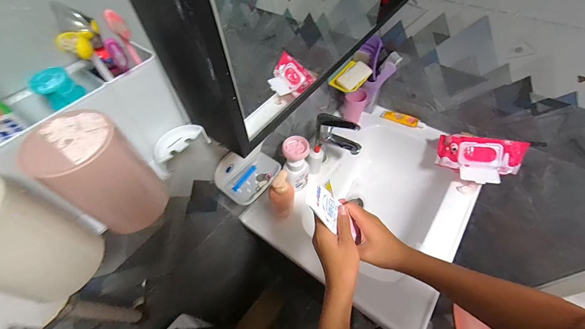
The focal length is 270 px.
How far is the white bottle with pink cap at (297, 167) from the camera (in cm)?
69.3
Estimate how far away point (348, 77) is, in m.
0.744
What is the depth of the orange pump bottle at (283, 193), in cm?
64.1
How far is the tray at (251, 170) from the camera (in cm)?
57.0
